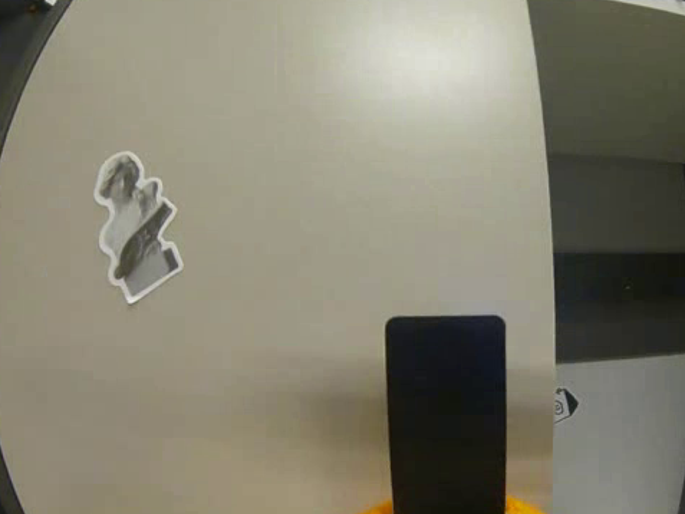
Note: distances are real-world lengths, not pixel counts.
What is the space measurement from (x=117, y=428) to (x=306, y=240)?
0.11 m

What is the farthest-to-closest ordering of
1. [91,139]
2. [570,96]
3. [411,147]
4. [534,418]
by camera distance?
[570,96] > [91,139] > [411,147] > [534,418]

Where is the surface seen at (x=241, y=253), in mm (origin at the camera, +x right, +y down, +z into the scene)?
(-34, -2, 152)

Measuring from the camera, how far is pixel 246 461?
0.14 metres

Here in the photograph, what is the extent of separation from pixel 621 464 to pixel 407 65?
0.48 m

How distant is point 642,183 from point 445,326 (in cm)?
42.6

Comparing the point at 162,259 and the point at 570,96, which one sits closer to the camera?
the point at 162,259

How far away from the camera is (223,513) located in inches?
5.57

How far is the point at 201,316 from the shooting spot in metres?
0.15

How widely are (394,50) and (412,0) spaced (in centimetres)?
3.2

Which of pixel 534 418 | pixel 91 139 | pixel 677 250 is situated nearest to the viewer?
pixel 534 418

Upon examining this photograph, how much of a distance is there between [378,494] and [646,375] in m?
0.40

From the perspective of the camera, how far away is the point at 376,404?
13.8 centimetres

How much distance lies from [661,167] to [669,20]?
295mm

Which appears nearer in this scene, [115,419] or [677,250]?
[115,419]

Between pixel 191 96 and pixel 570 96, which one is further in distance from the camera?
pixel 570 96

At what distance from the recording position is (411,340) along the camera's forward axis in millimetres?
108

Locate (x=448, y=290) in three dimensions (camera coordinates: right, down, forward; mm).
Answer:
(33, 12, 139)

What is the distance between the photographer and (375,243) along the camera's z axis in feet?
0.47

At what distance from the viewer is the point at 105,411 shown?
15.4 cm

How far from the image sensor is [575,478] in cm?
38.7

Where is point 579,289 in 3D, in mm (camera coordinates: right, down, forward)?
(233, 34, 409)

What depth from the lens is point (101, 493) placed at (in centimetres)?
15.0
